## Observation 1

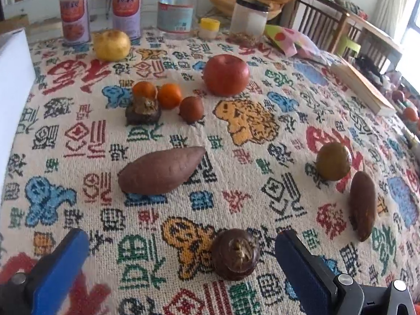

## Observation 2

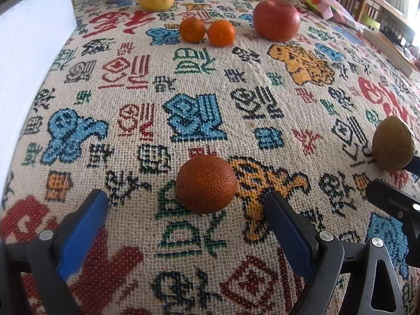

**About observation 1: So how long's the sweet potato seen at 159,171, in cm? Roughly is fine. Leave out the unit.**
7

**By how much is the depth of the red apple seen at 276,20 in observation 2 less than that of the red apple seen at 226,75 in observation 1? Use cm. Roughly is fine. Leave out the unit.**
7

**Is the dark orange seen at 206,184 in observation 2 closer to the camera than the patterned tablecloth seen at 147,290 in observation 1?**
Yes

